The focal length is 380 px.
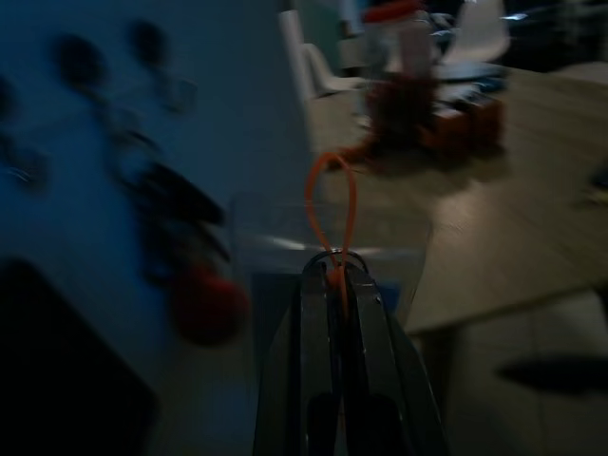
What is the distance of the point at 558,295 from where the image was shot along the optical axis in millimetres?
358

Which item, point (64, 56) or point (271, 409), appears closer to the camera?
point (271, 409)

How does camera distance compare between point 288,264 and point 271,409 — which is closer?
point 271,409

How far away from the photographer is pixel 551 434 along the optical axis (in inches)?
32.11

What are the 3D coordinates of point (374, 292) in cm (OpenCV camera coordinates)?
(1.6, 1.5, 8.9)

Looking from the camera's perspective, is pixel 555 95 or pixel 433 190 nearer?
pixel 433 190

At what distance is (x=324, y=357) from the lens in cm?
7.3

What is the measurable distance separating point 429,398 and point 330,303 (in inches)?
1.16

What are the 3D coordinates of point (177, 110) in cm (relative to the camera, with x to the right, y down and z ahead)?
(-6.6, -6.1, 19.5)

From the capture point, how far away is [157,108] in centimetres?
18.5

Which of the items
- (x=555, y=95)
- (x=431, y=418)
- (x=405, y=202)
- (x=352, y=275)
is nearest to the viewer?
(x=431, y=418)

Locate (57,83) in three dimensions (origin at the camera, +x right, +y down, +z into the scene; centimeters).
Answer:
(-9.4, -5.6, 14.3)

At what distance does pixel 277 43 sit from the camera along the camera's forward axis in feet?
0.933

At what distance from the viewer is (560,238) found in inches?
16.33

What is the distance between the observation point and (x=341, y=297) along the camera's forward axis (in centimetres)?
9.2

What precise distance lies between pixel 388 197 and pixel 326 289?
0.494 m

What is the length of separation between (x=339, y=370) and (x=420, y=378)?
1.6cm

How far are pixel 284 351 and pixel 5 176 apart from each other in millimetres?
119

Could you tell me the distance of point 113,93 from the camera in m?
0.164

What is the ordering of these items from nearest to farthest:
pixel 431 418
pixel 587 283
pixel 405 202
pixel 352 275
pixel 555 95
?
pixel 431 418 < pixel 352 275 < pixel 587 283 < pixel 405 202 < pixel 555 95

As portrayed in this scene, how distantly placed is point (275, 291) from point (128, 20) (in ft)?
0.471

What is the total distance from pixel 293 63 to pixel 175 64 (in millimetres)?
134

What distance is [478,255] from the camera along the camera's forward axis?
0.421 m
